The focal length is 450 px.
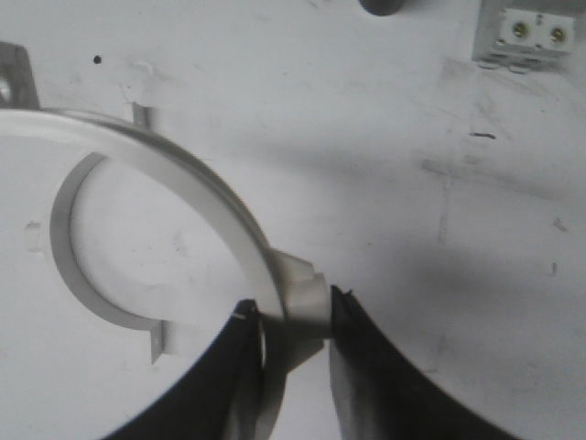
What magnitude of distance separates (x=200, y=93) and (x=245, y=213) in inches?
6.88

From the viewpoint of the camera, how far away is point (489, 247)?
0.271 m

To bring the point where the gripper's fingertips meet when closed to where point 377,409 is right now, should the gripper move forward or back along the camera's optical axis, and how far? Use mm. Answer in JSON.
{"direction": "back", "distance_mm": 49}

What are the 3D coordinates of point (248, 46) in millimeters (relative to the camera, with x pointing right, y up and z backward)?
(-25, 97, -271)

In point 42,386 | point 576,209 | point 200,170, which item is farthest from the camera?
point 42,386

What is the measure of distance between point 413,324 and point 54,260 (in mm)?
217

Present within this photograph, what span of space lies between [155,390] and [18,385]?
88mm

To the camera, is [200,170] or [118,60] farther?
[118,60]

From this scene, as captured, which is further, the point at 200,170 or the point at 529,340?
the point at 529,340

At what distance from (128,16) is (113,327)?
0.190 metres

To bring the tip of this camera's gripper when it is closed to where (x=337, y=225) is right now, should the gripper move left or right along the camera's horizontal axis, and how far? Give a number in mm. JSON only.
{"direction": "right", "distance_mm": 26}

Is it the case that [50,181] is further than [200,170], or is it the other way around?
[50,181]

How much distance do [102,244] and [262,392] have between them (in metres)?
0.228

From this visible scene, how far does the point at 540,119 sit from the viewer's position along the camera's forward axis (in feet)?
0.873

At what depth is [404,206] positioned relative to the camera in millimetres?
272

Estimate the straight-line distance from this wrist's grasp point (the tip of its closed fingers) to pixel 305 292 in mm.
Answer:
10

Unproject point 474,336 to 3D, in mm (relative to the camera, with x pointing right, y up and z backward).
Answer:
(111, -77, -274)

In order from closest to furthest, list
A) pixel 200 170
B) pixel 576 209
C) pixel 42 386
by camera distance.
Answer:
1. pixel 200 170
2. pixel 576 209
3. pixel 42 386

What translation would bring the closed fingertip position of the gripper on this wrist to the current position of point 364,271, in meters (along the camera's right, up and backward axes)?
(0.043, -0.006, -0.159)

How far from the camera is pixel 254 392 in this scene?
73 mm

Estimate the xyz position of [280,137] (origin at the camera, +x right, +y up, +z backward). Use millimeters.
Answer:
(-6, 43, -273)

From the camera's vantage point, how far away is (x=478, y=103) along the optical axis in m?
0.267

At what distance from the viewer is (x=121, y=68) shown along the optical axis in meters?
0.275

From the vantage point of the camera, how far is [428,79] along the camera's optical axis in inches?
10.53

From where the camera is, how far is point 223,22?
271 mm

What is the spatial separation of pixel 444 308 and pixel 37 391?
0.851ft

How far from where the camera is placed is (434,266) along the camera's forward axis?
0.273 metres
